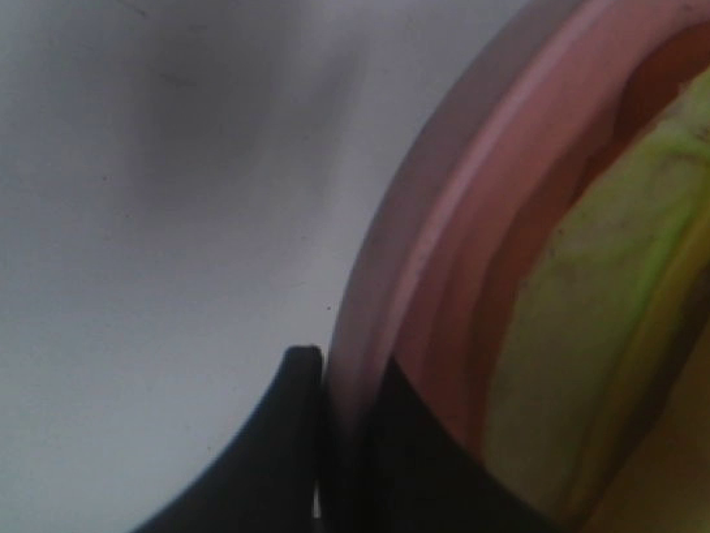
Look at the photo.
### Estimate depth: the sandwich at pixel <619, 327>. Measure in centimetres.
I'd say 12.3 centimetres.

### is the surface at <494, 188> more distant from the lens than the surface at <383, 403>
Reply YES or NO.
YES

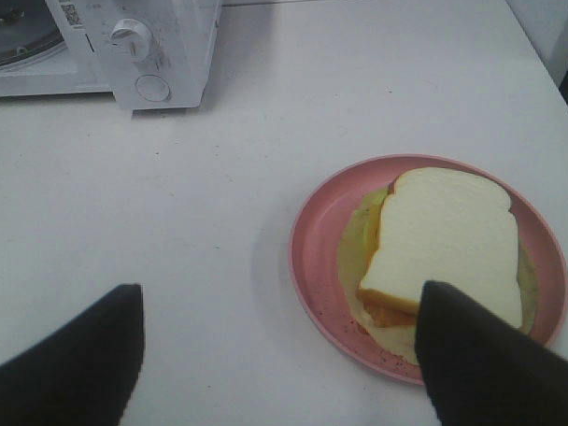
### Estimate depth: the pink plate at pixel <318, 242>. Measure in centimetres.
I'd say 41.1 centimetres.

### is the surface at <519, 25> more distant from the lens than the sandwich at pixel <444, 235>
Reply YES or NO.
YES

